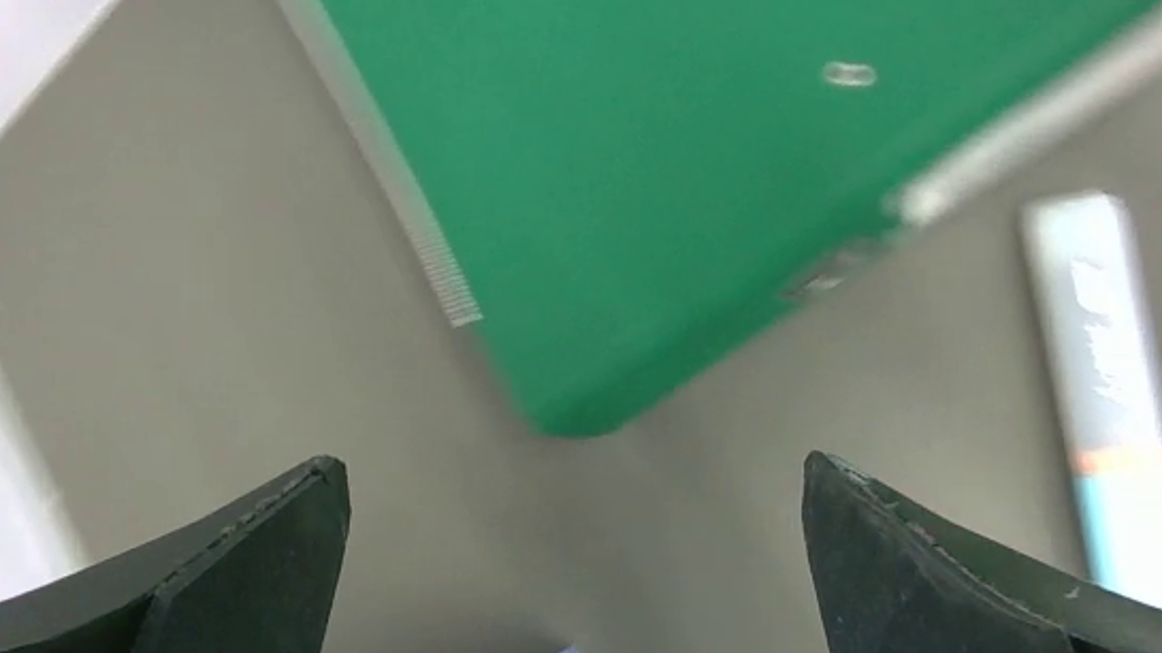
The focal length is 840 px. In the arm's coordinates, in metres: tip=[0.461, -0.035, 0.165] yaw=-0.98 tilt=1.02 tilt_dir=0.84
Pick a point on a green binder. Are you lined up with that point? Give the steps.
Green binder: pixel (662, 82)
Spot straight below the gripper: (734, 468)
Gap right in the picture ≈ 0.002 m
Gap up in the picture ≈ 0.097 m
Picture right, in the arm's axes = (cos(yaw), sin(yaw)) = (cos(-0.98), sin(-0.98)) = (0.557, -0.830)
Picture up, in the arm's axes = (-sin(yaw), cos(yaw)) = (0.830, 0.557)
Move = gap right × picture right + gap up × picture up = 0.002 × (0.557, -0.830) + 0.097 × (0.830, 0.557) = (0.082, 0.052) m
Goal = tip + move = (0.461, -0.035) + (0.082, 0.052) = (0.543, 0.017) m
Length of the move = √(0.082² + 0.052²) = 0.097 m
Lined up (within 0.02 m)? 0.097 ≥ 0.02, so no
